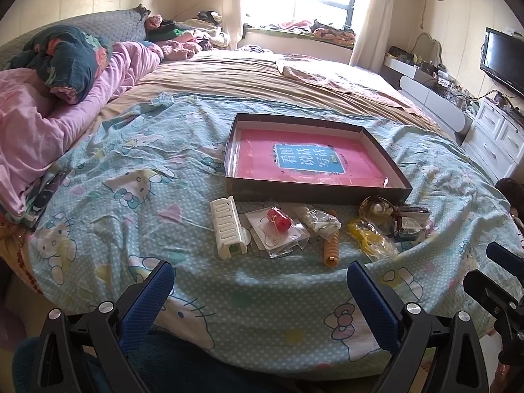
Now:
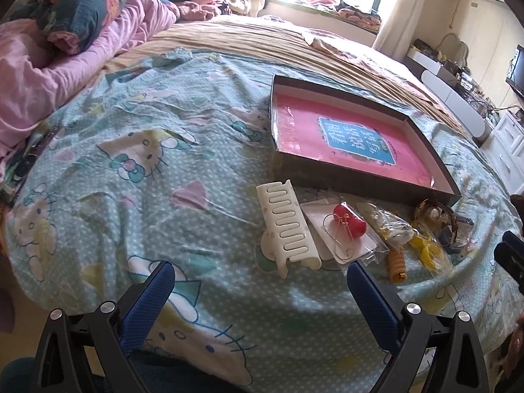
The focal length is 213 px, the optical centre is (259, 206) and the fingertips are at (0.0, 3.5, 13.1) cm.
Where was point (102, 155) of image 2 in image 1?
[107, 190]
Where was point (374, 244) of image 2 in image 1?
[298, 235]
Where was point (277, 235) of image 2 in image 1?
[218, 231]
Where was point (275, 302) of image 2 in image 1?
[223, 279]
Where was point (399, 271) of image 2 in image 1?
[329, 256]
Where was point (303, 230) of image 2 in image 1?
[235, 226]
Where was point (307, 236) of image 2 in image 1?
[237, 230]
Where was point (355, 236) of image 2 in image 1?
[280, 230]
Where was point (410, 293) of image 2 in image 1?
[343, 275]
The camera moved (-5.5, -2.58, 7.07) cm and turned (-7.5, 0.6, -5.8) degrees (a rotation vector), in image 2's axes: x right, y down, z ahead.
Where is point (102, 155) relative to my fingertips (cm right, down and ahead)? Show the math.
Match in image 1: (107, 190)
Lens distortion: too large to triangulate
Estimated depth ≈ 19.4 cm
Right of the camera ≈ -18.5 cm
Down from the camera ≈ -6.0 cm
From the fingertips = (right, down, depth) − fingertips = (-18.5, -6.0, 19.4) − (0.0, 3.5, 13.1) = (-18.5, -9.5, 6.3) cm
Between the fingers? no
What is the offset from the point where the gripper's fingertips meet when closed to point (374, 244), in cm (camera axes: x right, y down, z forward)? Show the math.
Match in image 1: (298, 235)
Lens distortion: too large to triangulate
Estimated depth ≈ 15.2 cm
Right of the camera ≈ 9.3 cm
Down from the camera ≈ 3.1 cm
From the fingertips = (right, down, depth) − fingertips = (9.3, 3.1, 15.2) − (0.0, 3.5, 13.1) = (9.3, -0.4, 2.1) cm
Between the fingers? no
